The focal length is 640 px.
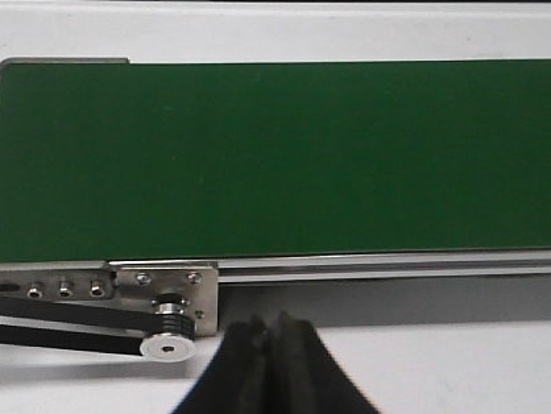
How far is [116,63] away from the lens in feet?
1.32

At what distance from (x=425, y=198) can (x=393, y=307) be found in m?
0.08

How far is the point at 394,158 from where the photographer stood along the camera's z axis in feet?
1.19

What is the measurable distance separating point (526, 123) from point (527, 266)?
9.8cm

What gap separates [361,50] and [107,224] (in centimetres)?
30.3

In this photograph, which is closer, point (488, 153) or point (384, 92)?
point (488, 153)

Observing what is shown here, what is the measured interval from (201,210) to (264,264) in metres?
0.04

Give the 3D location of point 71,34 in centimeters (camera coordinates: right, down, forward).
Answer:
(-16.7, -14.1, 53.2)

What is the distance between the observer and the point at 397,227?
33.1 centimetres

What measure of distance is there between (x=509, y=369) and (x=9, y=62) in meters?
0.35

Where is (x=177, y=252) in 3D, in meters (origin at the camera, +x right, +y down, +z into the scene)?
(-0.048, 0.022, 0.312)

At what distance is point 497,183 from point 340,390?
11.52 inches

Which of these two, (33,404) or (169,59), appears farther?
(169,59)

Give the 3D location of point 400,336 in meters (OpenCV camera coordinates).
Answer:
(0.072, 0.075, 0.372)

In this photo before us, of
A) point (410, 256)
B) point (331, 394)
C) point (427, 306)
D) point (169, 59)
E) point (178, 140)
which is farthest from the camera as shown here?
point (169, 59)

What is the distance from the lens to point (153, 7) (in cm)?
56.4

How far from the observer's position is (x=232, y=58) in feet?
1.72

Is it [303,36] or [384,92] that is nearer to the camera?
[384,92]

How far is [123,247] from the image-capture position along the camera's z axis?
0.31m

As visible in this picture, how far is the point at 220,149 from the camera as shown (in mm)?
360

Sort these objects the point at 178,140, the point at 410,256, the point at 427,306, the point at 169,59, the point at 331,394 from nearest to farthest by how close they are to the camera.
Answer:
the point at 331,394, the point at 410,256, the point at 178,140, the point at 427,306, the point at 169,59

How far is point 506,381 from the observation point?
1.177ft

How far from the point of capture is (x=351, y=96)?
394mm
